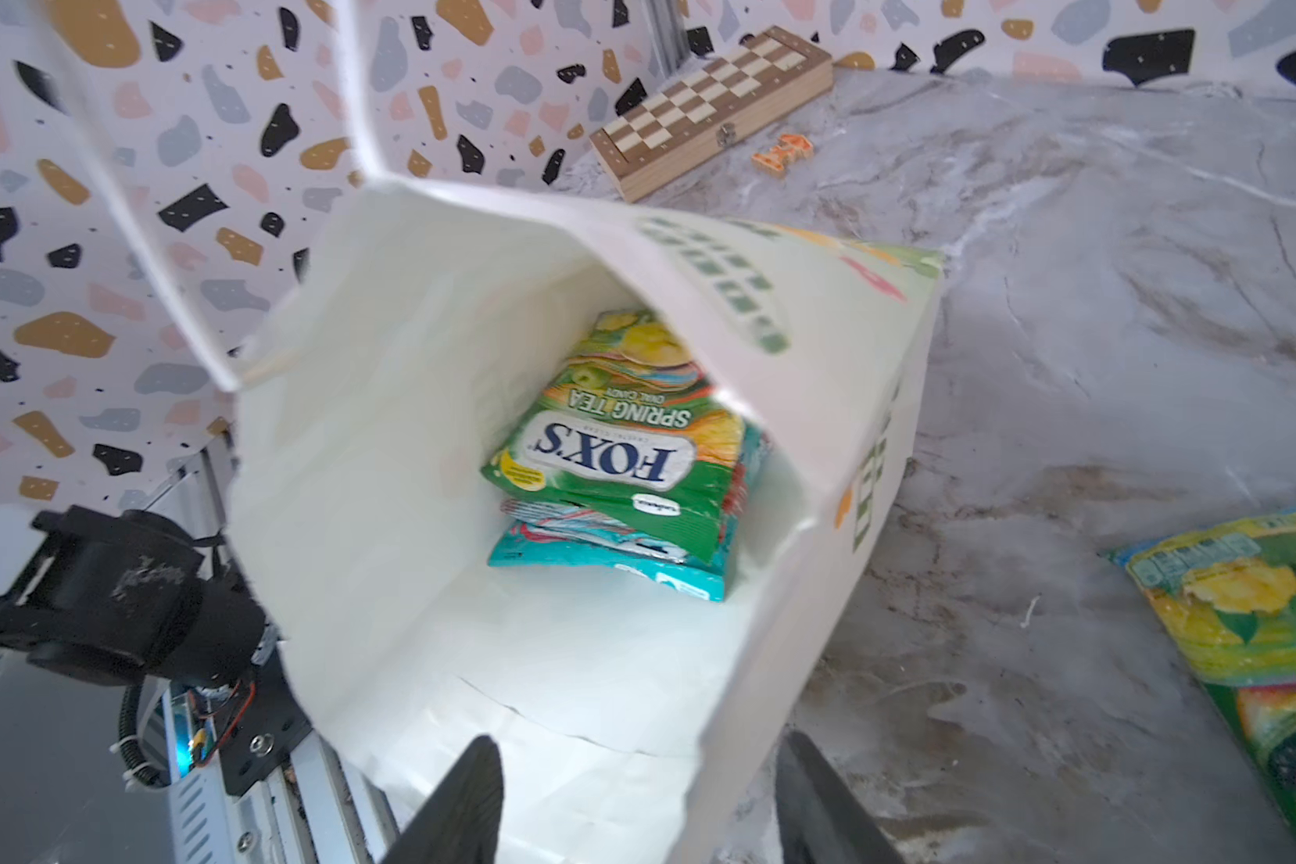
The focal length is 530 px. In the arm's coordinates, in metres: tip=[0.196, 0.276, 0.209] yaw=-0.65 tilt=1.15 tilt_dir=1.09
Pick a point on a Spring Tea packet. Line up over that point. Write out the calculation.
Spring Tea packet: at (624, 435)
Going straight down, the gripper lands at: (779, 839)
Offset right in the picture: about -0.025 m
Offset up in the picture: about 0.123 m
Picture right, in the arm's axes = (cos(yaw), sin(yaw)) = (cos(-0.65), sin(-0.65)) = (0.796, -0.605)
Picture up, in the arm's axes = (-sin(yaw), cos(yaw)) = (0.605, 0.796)
Move = offset right * picture right + offset up * picture up = -0.025 * (0.796, -0.605) + 0.123 * (0.605, 0.796) = (0.055, 0.113) m
New position = tip + move = (0.196, 0.276) + (0.055, 0.113) = (0.251, 0.389) m
Distance to move = sqrt(0.055^2 + 0.113^2) = 0.126 m
Lined up to begin with (within 0.02 m)? 0.126 >= 0.02, so no
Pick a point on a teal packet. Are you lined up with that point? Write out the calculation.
Teal packet: at (606, 556)
Going straight down, the gripper lands at: (779, 839)
Offset right in the picture: about -0.038 m
Offset up in the picture: about 0.081 m
Picture right, in the arm's axes = (cos(yaw), sin(yaw)) = (cos(-0.65), sin(-0.65)) = (0.796, -0.605)
Picture up, in the arm's axes = (-sin(yaw), cos(yaw)) = (0.605, 0.796)
Move = offset right * picture right + offset up * picture up = -0.038 * (0.796, -0.605) + 0.081 * (0.605, 0.796) = (0.019, 0.087) m
New position = tip + move = (0.196, 0.276) + (0.019, 0.087) = (0.215, 0.363) m
Distance to move = sqrt(0.019^2 + 0.087^2) = 0.089 m
Lined up (within 0.02 m)? 0.089 >= 0.02, so no
